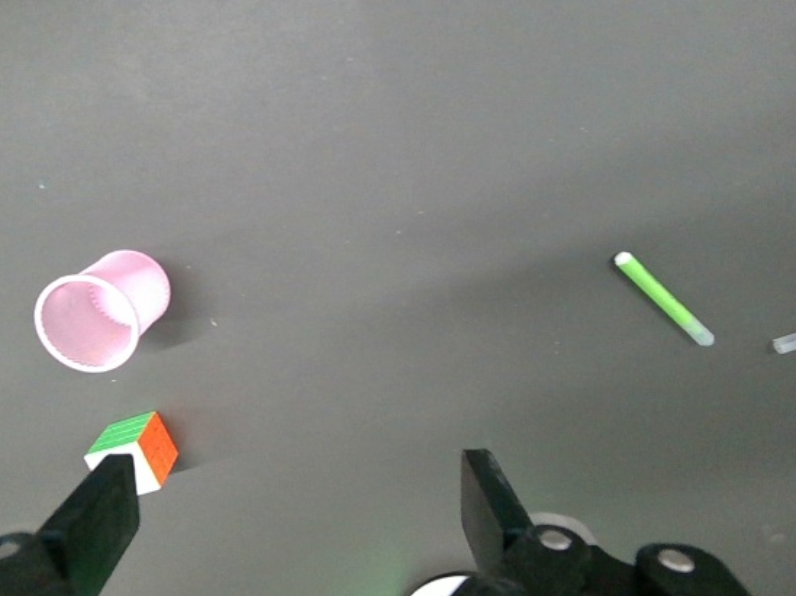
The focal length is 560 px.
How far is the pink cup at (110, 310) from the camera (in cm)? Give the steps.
Real size ≈ 12.3 cm
Edge pixels: (44, 344), (169, 282)
Size in the image = √((169 - 44)² + (344 - 282)²) = 140 px
Depth = focal length · real size / size in the image = 560 · 12.3 / 140 = 49.2 cm
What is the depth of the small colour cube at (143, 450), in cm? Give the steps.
Real size ≈ 8.0 cm
Edge pixels: (104, 430), (171, 465)
Size in the image = √((171 - 104)² + (465 - 430)²) = 76 px
Depth = focal length · real size / size in the image = 560 · 8.0 / 76 = 58.9 cm
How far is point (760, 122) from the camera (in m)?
0.49
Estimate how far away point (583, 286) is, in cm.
54.2
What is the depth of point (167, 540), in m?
0.66
